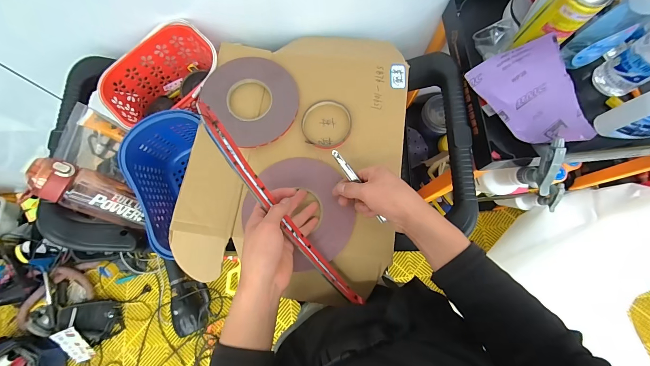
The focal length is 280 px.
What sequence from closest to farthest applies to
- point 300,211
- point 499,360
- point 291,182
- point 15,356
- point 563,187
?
point 499,360 → point 300,211 → point 291,182 → point 563,187 → point 15,356

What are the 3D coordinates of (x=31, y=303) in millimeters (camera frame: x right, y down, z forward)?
(-1266, 519, 1224)

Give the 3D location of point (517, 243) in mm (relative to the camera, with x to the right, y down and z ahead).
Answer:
(721, 226, 1066)

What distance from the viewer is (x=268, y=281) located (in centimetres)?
32.8

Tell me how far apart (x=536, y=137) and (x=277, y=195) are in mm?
452

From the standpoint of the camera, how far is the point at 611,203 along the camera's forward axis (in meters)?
0.869

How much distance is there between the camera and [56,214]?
0.474 metres

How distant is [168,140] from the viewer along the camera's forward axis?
0.554 meters

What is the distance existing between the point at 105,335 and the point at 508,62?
174.2 cm

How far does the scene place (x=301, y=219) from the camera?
1.442ft

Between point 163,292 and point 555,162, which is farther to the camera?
point 163,292

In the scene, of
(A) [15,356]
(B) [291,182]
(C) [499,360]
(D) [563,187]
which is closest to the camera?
(C) [499,360]

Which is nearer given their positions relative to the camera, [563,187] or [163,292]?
[563,187]

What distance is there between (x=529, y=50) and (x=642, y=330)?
5.430 ft

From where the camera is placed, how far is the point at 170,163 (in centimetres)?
59.0

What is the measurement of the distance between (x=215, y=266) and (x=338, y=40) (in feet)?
1.499

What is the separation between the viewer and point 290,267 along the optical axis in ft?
1.215

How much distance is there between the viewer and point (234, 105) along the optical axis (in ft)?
1.651

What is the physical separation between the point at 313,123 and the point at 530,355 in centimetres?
42.5

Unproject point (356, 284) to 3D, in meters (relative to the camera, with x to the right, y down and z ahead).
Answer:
(0.050, 0.160, 0.448)

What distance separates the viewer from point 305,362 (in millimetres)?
345

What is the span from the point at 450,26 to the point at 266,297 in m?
0.591

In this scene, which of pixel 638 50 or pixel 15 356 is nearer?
pixel 638 50
